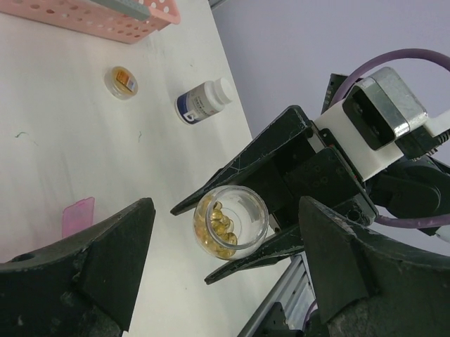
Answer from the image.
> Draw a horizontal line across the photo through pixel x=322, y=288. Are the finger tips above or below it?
In the photo, the finger tips are above pixel x=322, y=288.
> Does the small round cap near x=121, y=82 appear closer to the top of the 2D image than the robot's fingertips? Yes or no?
Yes.
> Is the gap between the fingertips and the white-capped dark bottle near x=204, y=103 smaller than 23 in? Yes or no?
yes
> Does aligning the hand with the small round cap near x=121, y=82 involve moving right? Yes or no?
no
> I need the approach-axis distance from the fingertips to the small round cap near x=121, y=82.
The fingertips would come level with the small round cap near x=121, y=82 after a forward move of 8 in.
